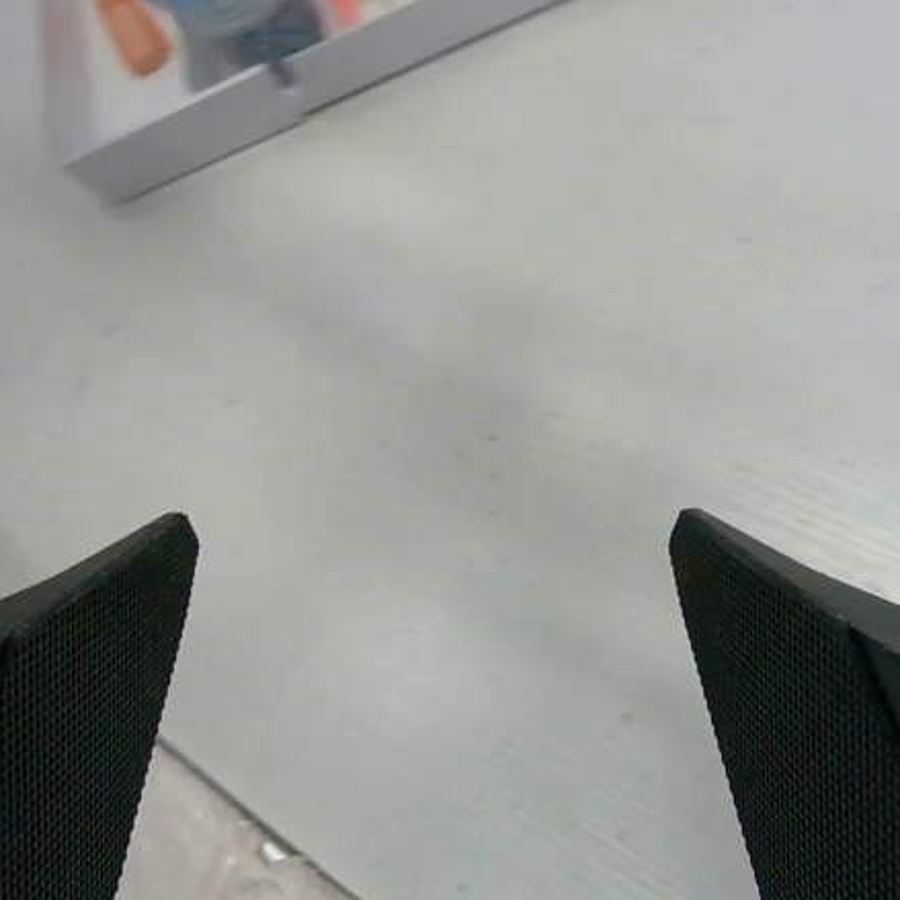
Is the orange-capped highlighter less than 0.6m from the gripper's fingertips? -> yep
